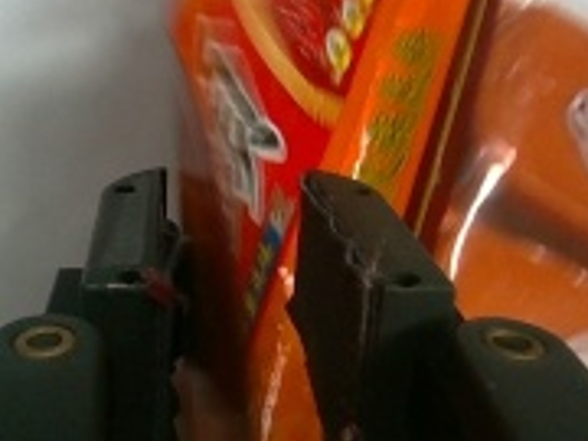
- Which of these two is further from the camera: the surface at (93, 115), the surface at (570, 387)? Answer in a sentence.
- Comparing the surface at (570, 387) and the surface at (93, 115), the more distant object is the surface at (93, 115).
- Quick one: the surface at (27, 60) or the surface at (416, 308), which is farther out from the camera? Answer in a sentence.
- For the surface at (416, 308) versus the surface at (27, 60), the deeper object is the surface at (27, 60).
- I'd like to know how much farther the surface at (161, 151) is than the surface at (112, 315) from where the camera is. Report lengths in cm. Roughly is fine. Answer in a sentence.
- How much farther the surface at (161, 151) is than the surface at (112, 315) from the camera: 7 centimetres.
